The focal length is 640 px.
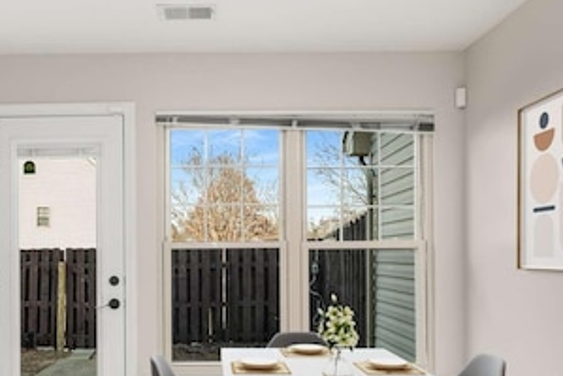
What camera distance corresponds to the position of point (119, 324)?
13.8 ft

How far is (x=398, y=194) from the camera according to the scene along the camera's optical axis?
469cm

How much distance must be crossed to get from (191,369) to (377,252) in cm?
155

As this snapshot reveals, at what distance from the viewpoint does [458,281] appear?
4.51 m

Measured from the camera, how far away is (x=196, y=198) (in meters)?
4.49

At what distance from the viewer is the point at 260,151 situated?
4.56m

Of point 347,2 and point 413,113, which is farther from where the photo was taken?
point 413,113

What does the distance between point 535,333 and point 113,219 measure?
2643 millimetres

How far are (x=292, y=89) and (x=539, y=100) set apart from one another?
1.58 meters

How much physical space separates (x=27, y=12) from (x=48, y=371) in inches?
91.6

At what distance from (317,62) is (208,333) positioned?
2.00m

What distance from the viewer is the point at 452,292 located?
14.8 feet

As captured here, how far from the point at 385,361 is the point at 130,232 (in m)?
1.95

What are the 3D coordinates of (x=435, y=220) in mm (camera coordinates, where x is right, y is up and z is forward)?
(1029, -240, 4538)

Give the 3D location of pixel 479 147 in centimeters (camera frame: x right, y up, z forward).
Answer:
(124, 24, 435)

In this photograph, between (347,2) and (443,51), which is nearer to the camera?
(347,2)

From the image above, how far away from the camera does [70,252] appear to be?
4.24 meters

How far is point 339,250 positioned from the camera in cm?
458

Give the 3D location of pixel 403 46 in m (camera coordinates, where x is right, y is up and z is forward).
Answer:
(0.78, 0.91, 4.51)

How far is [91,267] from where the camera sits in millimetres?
4247
